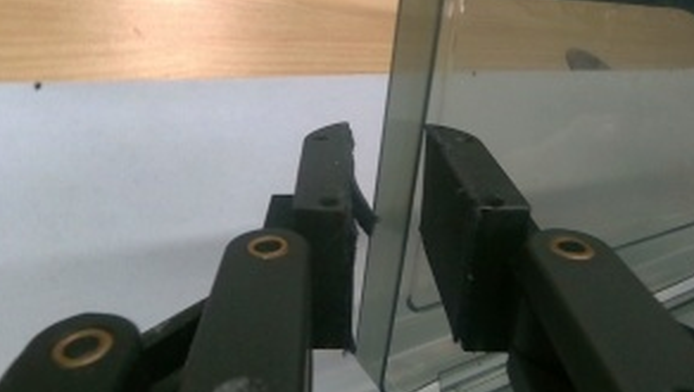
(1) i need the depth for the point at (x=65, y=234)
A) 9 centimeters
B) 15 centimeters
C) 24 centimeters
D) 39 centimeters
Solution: B
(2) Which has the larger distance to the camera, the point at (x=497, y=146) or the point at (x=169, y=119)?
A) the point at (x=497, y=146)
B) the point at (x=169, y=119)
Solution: B
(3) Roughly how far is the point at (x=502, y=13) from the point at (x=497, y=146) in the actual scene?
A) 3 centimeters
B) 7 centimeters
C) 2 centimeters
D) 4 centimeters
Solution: D
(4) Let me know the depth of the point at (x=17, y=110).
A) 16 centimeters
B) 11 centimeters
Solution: A
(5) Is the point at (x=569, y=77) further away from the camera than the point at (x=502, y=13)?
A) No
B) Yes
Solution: B
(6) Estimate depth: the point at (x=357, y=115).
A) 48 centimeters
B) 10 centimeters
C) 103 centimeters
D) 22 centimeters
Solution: D
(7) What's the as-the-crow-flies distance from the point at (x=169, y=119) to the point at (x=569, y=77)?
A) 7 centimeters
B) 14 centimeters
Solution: B
